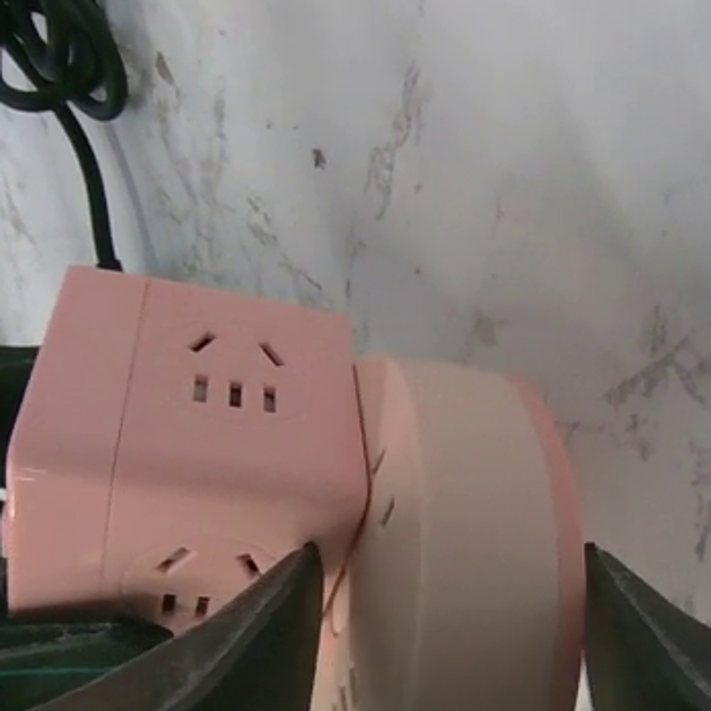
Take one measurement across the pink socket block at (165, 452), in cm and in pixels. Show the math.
Actual size: about 5.7 cm
Edges: (13, 436), (366, 474)
Size in the image = sqrt((366 - 13)^2 + (474 - 436)^2) = 355 px
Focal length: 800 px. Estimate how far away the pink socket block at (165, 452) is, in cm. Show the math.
Depth = focal length * actual size / size in the image = 800 * 5.7 / 355 = 12.8 cm
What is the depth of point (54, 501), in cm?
12.8
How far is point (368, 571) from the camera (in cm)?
13.9
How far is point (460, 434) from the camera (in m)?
0.131
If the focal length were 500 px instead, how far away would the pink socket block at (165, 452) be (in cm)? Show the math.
Depth = focal length * actual size / size in the image = 500 * 5.7 / 355 = 8.0 cm
